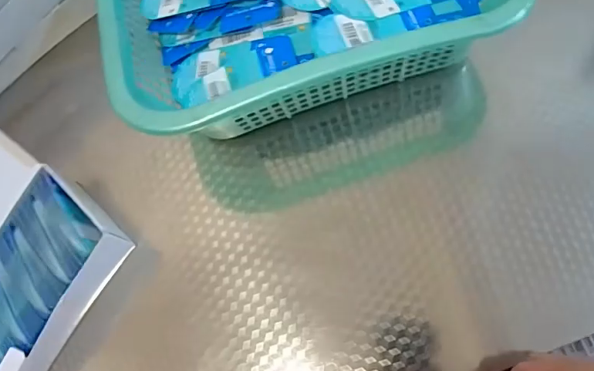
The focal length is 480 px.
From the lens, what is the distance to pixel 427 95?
398 millimetres

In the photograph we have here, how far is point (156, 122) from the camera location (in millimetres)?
291

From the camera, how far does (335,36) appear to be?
0.328 m

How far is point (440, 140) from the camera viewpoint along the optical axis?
1.460ft

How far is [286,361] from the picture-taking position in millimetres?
5867

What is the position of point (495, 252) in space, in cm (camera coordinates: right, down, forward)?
(80.2, 24.5, 179.8)

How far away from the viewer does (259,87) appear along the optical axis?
0.285 metres

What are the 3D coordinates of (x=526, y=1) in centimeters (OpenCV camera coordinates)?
(14.4, -13.2, 27.4)

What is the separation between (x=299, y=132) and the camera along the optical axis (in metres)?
0.401

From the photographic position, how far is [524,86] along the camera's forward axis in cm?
171.0

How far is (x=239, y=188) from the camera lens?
0.446 meters
